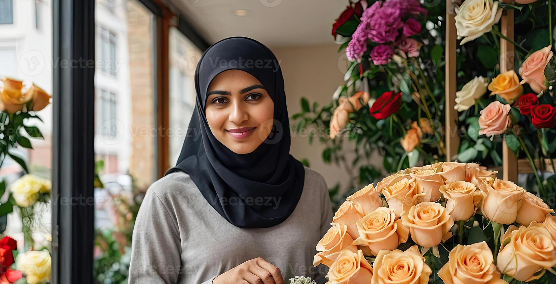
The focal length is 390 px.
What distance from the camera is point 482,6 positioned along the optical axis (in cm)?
100

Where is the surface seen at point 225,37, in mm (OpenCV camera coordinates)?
(-370, -743, 2787)

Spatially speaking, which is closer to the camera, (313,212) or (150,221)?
(150,221)

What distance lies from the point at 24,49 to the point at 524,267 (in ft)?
3.97

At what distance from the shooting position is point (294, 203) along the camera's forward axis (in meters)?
1.02

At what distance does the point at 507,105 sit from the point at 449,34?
364 mm

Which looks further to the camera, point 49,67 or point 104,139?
point 104,139

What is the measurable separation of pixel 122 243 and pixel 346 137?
1491 mm

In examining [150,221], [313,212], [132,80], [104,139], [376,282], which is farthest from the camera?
[132,80]

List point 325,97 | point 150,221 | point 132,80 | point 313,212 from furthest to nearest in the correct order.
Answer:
point 325,97 > point 132,80 > point 313,212 > point 150,221

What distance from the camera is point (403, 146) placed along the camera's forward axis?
1469 millimetres

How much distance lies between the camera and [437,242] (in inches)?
19.8

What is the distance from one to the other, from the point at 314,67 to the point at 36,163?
2060 millimetres

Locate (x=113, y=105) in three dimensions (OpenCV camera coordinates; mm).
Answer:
(-841, -187, 2010)

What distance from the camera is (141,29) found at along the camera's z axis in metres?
2.29

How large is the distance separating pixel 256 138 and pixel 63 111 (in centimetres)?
61

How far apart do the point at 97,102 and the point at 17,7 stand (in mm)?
822

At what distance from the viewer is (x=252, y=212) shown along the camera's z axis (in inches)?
37.6

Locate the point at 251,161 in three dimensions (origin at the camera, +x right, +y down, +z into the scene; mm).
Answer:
(-67, 49, 981)

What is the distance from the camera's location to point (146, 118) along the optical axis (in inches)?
92.7

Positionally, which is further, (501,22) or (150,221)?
(501,22)

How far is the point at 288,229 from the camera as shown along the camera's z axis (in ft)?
3.22

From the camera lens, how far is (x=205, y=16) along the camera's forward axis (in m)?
2.47
